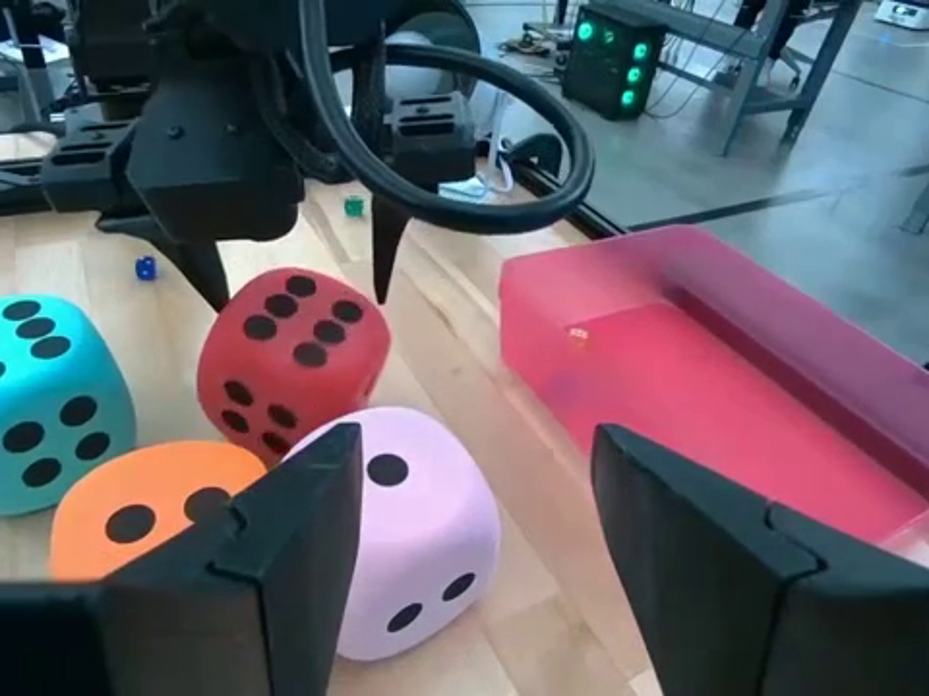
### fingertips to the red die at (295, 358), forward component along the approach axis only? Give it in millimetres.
Roughly 189 millimetres.

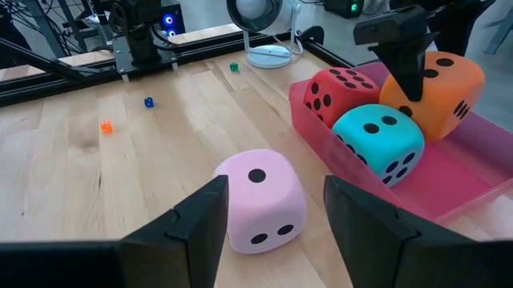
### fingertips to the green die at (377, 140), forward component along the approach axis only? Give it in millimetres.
Roughly 143 millimetres.

